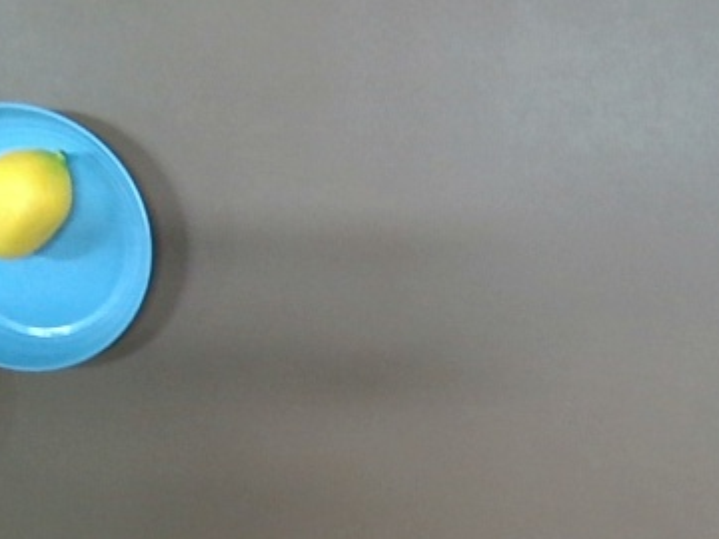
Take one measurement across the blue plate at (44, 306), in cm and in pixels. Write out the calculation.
True size ≈ 19.9 cm
Opposite edges: (18, 104), (18, 370)
Apparent size = 370 - 104 = 266 px
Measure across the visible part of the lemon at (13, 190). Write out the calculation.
True size ≈ 7.2 cm
Opposite edges: (13, 152), (13, 258)
Apparent size = 258 - 152 = 106 px
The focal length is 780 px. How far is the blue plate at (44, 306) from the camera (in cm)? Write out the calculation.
Distance from the camera = focal length * true size / apparent size = 780 * 19.9 / 266 = 58.4 cm
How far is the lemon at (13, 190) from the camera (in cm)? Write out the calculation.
Distance from the camera = focal length * true size / apparent size = 780 * 7.2 / 106 = 53.0 cm
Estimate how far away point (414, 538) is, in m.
0.64
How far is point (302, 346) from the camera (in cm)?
60.7
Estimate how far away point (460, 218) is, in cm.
58.5
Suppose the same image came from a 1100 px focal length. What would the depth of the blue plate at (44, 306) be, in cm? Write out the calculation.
Distance from the camera = focal length * true size / apparent size = 1100 * 19.9 / 266 = 82.3 cm
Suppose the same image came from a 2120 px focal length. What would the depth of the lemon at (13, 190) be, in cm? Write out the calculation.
Distance from the camera = focal length * true size / apparent size = 2120 * 7.2 / 106 = 144.0 cm
